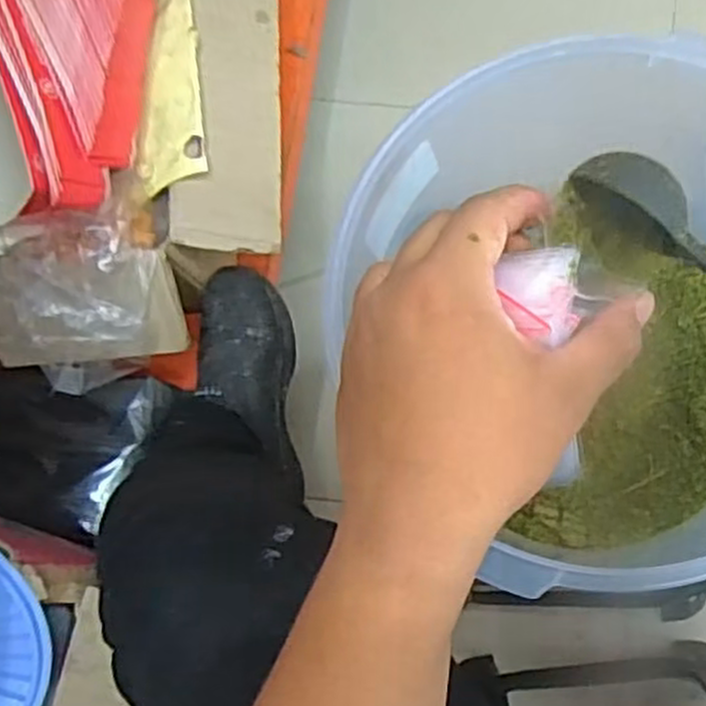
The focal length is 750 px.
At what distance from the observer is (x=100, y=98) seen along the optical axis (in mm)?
786

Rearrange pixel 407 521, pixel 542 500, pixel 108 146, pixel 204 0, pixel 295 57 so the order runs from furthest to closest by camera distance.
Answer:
pixel 295 57 > pixel 204 0 > pixel 108 146 > pixel 542 500 > pixel 407 521

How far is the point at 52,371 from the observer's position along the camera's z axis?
32.11 inches

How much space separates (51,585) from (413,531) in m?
0.541

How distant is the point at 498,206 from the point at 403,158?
89 millimetres

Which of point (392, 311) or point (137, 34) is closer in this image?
point (392, 311)

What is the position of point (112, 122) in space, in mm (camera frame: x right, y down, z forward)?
(-210, -209, 799)

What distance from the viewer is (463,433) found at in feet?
0.802

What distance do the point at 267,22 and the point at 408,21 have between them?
432 mm

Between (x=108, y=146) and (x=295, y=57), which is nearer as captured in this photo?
(x=108, y=146)

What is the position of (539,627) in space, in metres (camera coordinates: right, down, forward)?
(0.258, 0.377, 0.959)

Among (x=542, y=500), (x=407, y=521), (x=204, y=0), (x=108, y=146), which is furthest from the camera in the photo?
(x=204, y=0)

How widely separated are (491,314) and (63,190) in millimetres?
586

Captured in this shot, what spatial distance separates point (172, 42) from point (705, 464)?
691 mm

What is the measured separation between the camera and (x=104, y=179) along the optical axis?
0.784 metres

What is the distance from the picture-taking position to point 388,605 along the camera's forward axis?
0.245m

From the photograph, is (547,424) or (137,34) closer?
(547,424)

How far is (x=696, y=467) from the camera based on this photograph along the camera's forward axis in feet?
1.367

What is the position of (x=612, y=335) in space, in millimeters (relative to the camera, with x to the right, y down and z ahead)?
(102, -6, 278)

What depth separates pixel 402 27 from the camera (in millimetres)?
1253

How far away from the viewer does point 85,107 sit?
0.774m

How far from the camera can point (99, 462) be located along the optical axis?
33.06 inches

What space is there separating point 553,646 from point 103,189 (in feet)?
2.479
